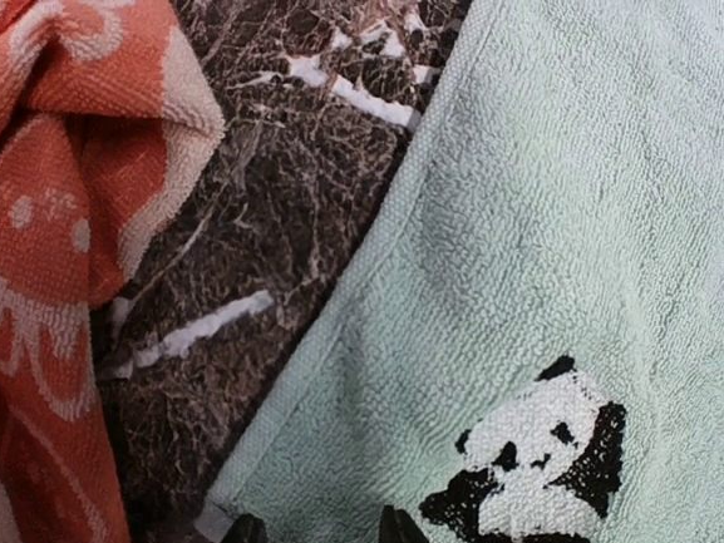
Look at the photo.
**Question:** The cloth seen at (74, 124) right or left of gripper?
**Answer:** left

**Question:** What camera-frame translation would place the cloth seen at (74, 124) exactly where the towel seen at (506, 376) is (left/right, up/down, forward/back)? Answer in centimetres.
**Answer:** 10.1 cm right, 5.9 cm down, 0.6 cm forward

